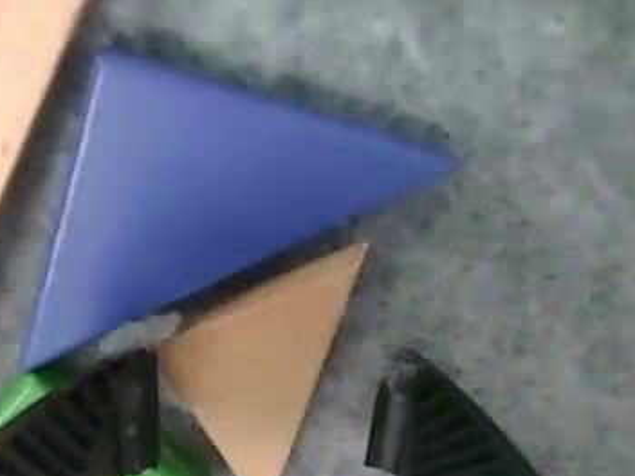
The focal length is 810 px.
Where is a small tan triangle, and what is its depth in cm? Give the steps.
Position in the image: (258, 343)
Edge pixels: (183, 330), (318, 380)
Size in pixels = √((318 - 183)² + (380 - 330)²) = 144 px
Physical size ≈ 2.1 cm
Depth = focal length · physical size / size in pixels = 810 · 2.1 / 144 = 11.8 cm
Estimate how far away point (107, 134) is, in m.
0.105
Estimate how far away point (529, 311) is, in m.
0.122
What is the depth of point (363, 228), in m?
0.117
